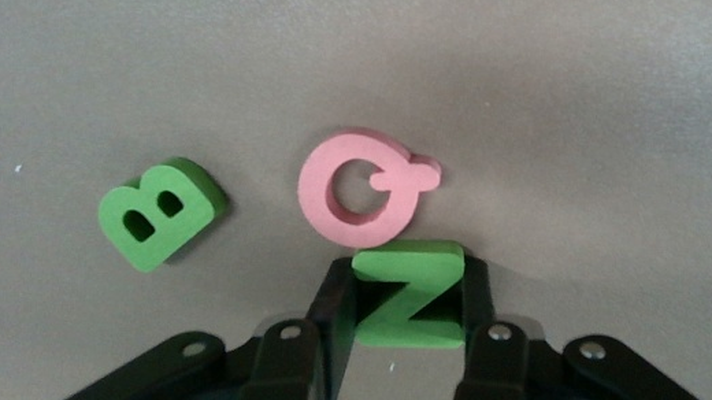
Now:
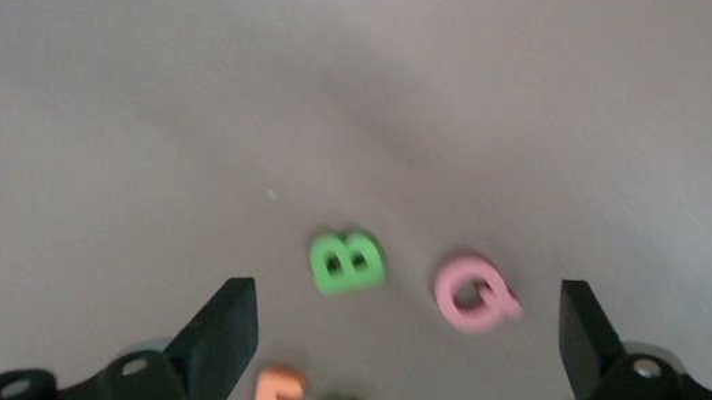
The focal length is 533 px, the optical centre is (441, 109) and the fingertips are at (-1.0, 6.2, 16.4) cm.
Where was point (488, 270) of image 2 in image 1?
[369, 146]
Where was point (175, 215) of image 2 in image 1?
out of view
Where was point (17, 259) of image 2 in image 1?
out of view
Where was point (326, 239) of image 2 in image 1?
[112, 192]
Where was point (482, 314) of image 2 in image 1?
[379, 210]
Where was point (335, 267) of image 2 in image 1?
[140, 225]
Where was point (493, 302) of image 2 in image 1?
[392, 182]
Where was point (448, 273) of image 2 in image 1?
[306, 166]
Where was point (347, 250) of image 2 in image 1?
[145, 195]
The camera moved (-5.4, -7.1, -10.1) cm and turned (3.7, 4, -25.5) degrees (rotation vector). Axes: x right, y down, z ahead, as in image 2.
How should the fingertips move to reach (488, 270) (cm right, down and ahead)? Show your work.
In image 1: (369, 146)
Lens distortion: small
Corrected for the turn = (369, 146) rotated by (-3.7, -4, 25.5) degrees = (315, 137)
Shift in x = 315 − 488 = -173 px
Pixels from centre = 315 − 441 = -126 px
Depth = (focal length × move right − pixels from centre × move ahead) / shift = (533 × (-5.4) − (-126) × (-10.1)) / (-173) = (-2878.2 − 1272.6) / (-173) = -4150.8 / (-173) = 24.0 cm
Right of the camera = (x − centre x) × depth / focal length = (488 − 441) × 24.0 / 533 = 2.1 cm
Down from the camera = (y − centre y) × depth / focal length = (270 − 109) × 24.0 / 533 = 7.2 cm
From the fingertips = (right, down, depth) − fingertips = (2.1, 7.2, 24.0) − (-1.0, 6.2, 16.4) = (3.1, 1.0, 7.6) cm
Is that point where the fingertips would close? no
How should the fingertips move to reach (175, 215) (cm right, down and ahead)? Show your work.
In image 1: out of view, so can't triangulate
Depth by eye ≈ 24.8 cm
Right of the camera = (x − centre x) × depth / focal length = (175 − 441) × 24.8 / 533 = -12.4 cm
Down from the camera = (y − centre y) × depth / focal length = (215 − 109) × 24.8 / 533 = 4.9 cm
From the fingertips = (right, down, depth) − fingertips = (-12.4, 4.9, 24.8) − (-1.0, 6.2, 16.4) = (-11.4, -1.3, 8.4) cm
Is that point where the fingertips would close? no
